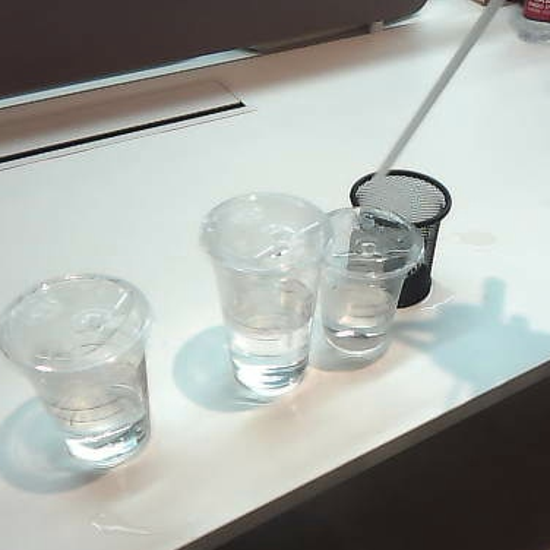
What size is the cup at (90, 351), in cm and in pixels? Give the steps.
Actual size: about 13.6 cm
Endpoints: (44, 281), (146, 434)
Apparent size = sqrt((146 - 44)^2 + (434 - 281)^2) = 184 px
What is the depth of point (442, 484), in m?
1.361
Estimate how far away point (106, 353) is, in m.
0.425
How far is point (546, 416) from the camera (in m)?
1.501
